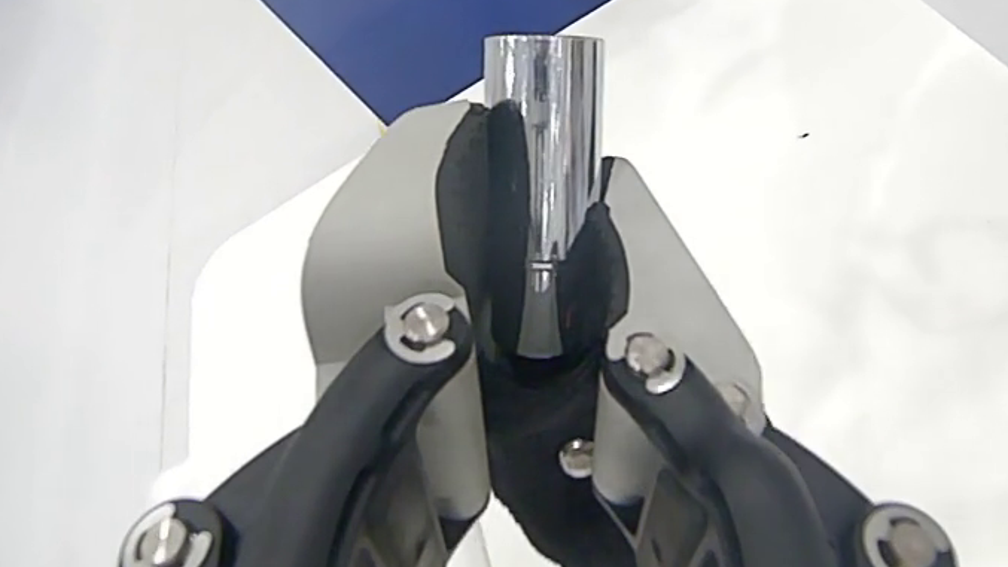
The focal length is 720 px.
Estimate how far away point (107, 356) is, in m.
1.599
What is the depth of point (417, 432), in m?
0.077
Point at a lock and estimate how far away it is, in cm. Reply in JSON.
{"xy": [542, 154], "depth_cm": 10.9}
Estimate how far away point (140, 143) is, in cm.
205.3
